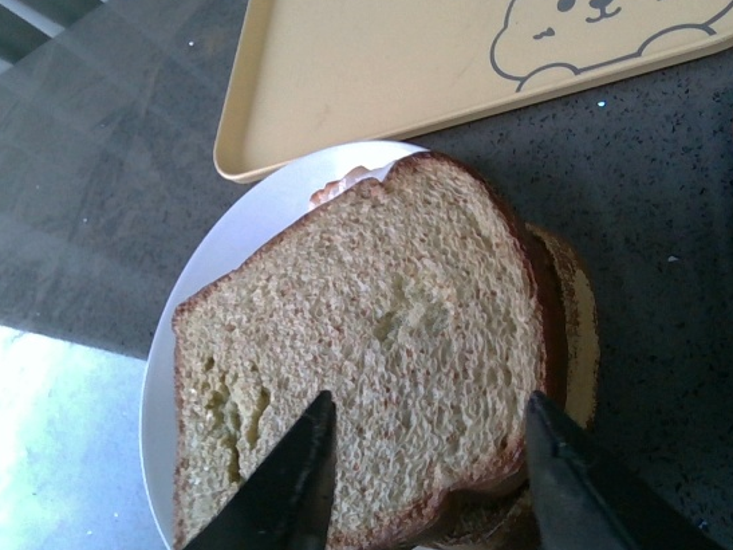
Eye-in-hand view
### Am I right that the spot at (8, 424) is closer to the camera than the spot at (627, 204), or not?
no

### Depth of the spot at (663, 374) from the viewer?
170 mm

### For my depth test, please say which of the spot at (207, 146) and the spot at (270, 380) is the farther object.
the spot at (207, 146)

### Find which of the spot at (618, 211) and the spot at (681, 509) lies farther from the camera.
the spot at (618, 211)

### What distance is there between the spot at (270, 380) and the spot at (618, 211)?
141 mm

